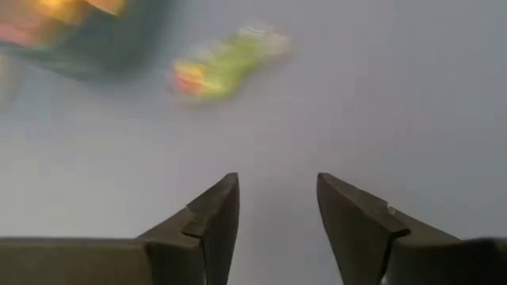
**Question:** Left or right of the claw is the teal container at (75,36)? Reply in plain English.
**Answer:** With the gripper as reference, the teal container at (75,36) sits to the left.

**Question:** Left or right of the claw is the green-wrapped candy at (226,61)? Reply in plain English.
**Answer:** With the gripper as reference, the green-wrapped candy at (226,61) sits to the left.

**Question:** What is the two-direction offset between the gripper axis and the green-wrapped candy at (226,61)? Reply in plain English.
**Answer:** To line the gripper up with the green-wrapped candy at (226,61) in its own frame, it should move 28 millimeters left and 50 millimeters up.

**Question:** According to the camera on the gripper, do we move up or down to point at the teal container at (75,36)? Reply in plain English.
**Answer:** Seen from the hand camera, aiming at the teal container at (75,36) calls for a shift up.

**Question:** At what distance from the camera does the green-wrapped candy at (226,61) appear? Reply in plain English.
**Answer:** The camera is separated from the green-wrapped candy at (226,61) by 154 millimeters.

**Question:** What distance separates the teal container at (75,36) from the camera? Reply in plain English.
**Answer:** Along the camera's viewing axis, the teal container at (75,36) is 140 millimeters out.

